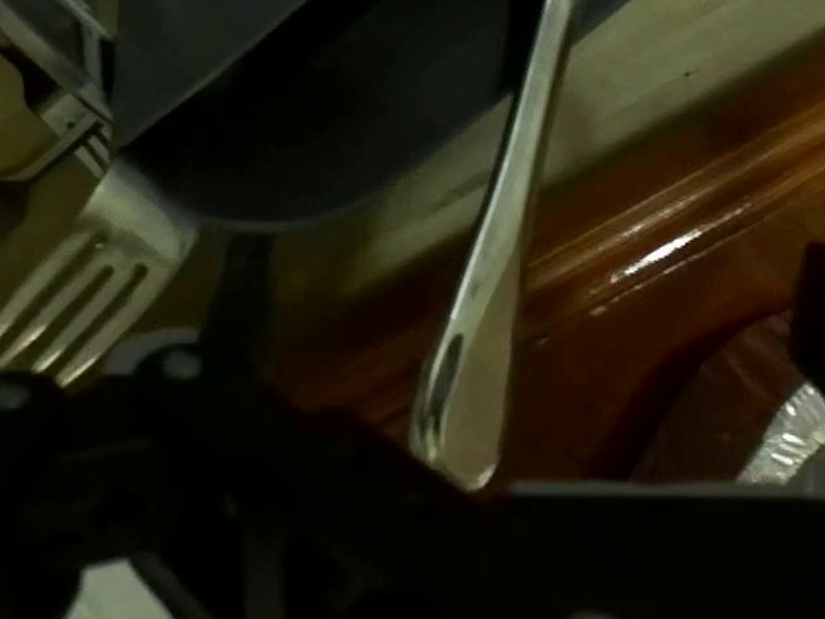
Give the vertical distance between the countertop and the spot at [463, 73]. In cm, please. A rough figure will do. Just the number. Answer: 14
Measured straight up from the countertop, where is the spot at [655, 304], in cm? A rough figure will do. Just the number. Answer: 15
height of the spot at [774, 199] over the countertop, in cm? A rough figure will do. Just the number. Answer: 15
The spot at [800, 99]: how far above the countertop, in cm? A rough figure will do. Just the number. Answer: 14
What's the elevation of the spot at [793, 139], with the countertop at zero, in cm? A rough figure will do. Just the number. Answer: 14
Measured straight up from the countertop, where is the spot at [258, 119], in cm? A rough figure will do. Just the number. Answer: 11
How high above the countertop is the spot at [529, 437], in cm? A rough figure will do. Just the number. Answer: 15
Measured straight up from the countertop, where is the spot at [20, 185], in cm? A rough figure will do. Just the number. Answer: 0
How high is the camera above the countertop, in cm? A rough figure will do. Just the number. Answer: 35
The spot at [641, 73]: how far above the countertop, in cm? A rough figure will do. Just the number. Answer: 0
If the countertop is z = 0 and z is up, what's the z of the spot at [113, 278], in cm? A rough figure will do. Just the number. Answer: 17
